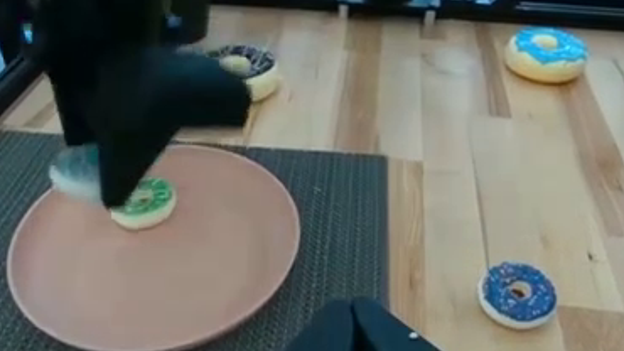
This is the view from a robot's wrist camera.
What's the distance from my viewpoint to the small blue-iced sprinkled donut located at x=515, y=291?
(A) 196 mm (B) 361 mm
B
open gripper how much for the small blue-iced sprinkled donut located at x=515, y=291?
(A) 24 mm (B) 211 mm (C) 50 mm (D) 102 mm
C
